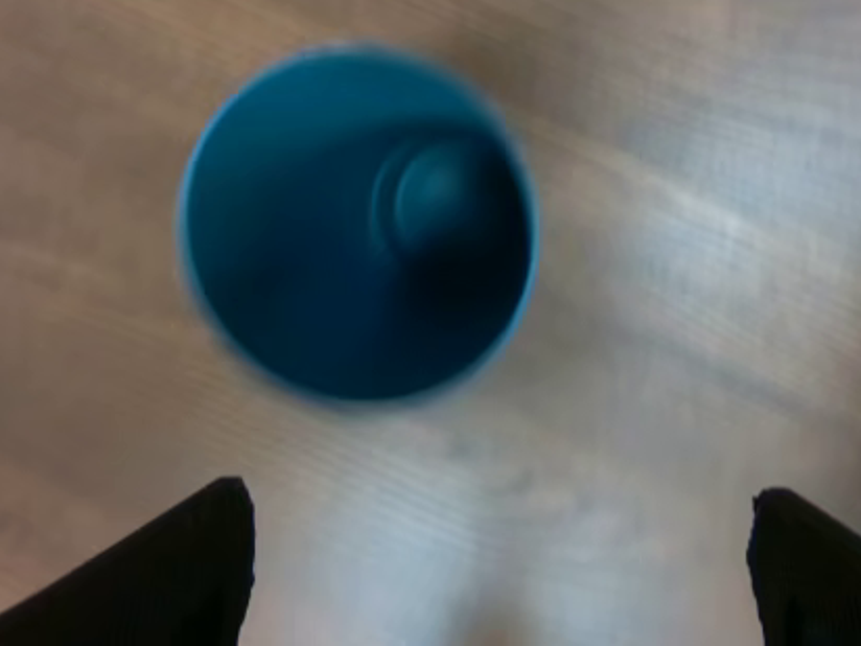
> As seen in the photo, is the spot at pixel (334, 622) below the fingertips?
yes
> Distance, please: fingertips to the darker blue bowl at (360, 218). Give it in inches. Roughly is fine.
about 9 inches
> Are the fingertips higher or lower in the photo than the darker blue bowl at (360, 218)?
lower
